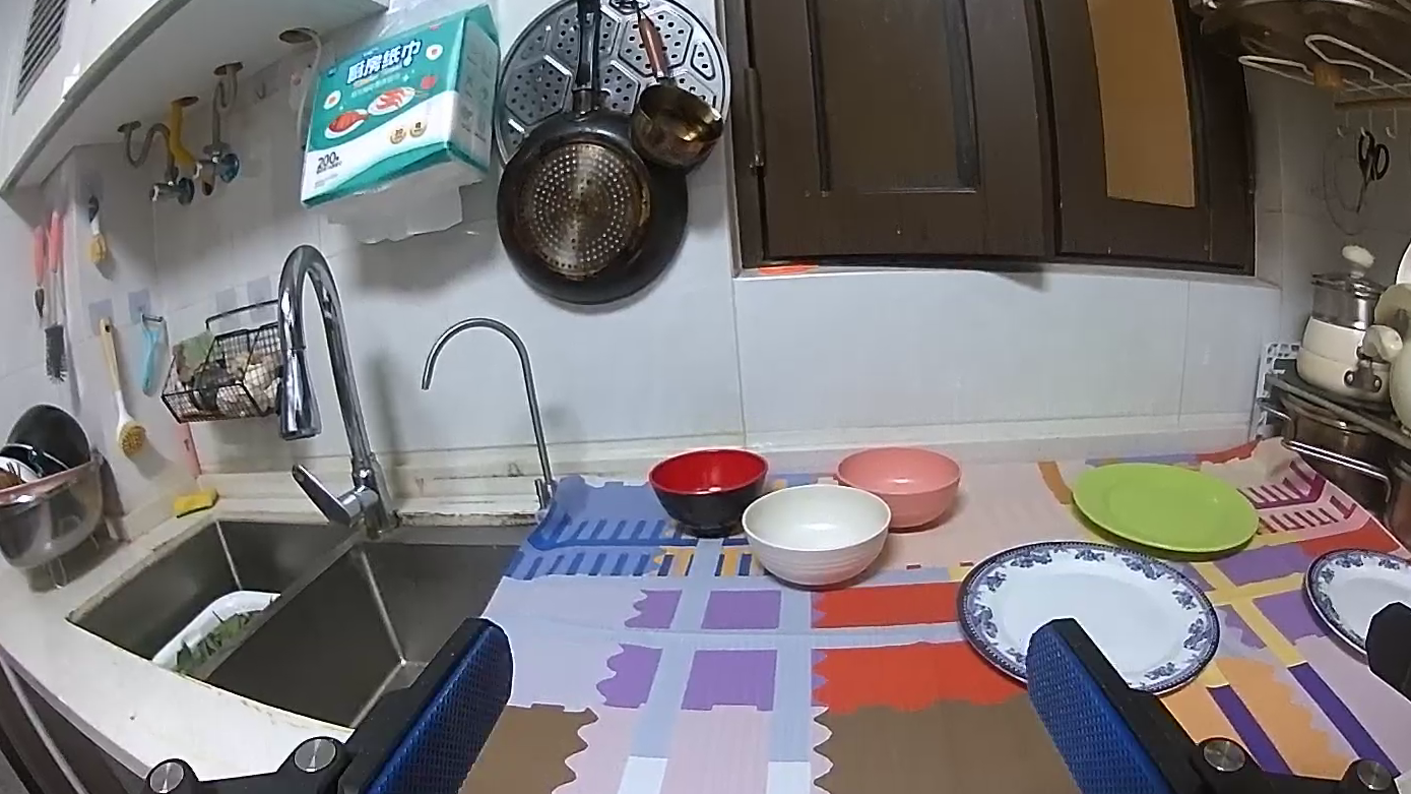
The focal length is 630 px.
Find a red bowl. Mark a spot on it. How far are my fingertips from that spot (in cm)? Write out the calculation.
Where the fingertips would meet: pixel (768, 608), depth ≈ 13.1 cm
Red bowl: pixel (700, 499), depth ≈ 58.4 cm
Forward = object depth - fingertip depth = 58.4 - 13.1 = 45.3 cm
Right of the fingertips ≈ -6.5 cm
Down from the fingertips ≈ 1.6 cm
Distance = √(forward² + right² + down²) = √(45.3² + (-6.5)² + 1.6²) = 45.8 cm
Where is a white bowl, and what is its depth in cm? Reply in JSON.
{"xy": [840, 523], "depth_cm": 58.4}
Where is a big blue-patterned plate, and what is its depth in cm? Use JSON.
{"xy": [1140, 609], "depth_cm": 43.6}
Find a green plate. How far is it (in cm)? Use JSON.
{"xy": [1168, 508], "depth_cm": 58.5}
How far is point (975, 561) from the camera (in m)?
0.543
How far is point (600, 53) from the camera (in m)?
0.592
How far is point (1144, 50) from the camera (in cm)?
62.3
